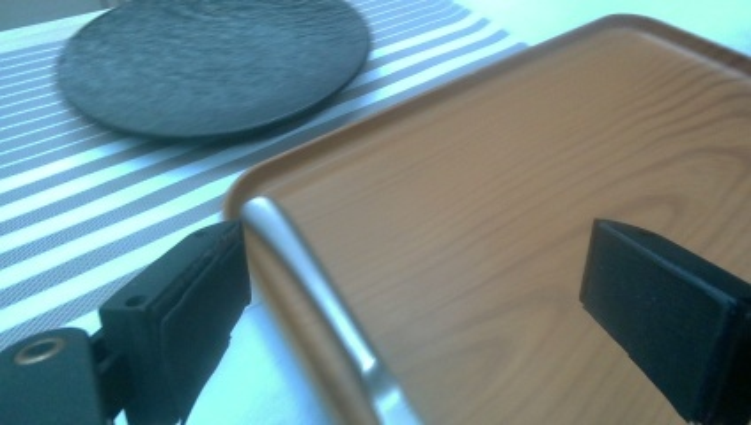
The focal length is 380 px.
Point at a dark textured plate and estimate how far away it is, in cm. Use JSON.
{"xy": [193, 69], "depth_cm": 26.6}
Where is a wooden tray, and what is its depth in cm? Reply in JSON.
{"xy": [445, 199], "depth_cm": 20.6}
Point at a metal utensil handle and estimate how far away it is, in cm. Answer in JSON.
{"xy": [266, 222], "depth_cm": 18.9}
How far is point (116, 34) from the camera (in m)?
0.279
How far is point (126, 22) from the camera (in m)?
0.288
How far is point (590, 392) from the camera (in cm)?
14.8
